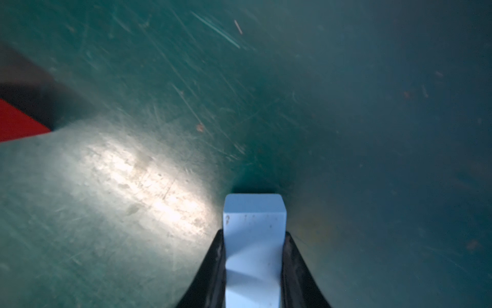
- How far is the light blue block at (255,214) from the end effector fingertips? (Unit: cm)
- 3.0 cm
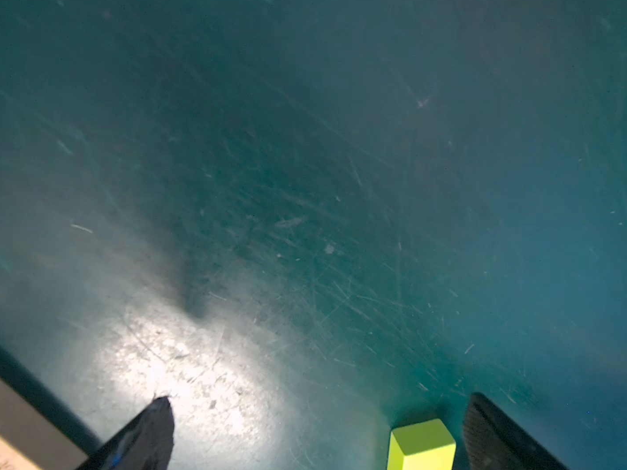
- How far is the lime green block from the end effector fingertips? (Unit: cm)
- 9.5 cm
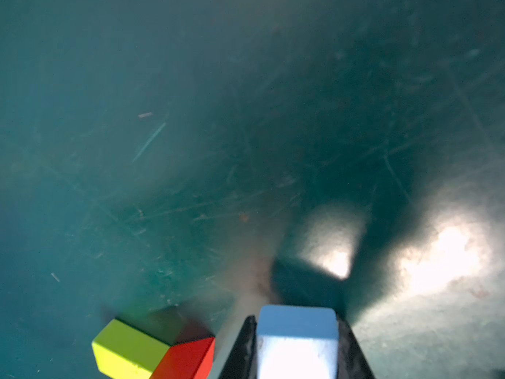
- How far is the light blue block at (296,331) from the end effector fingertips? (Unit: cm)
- 1.9 cm
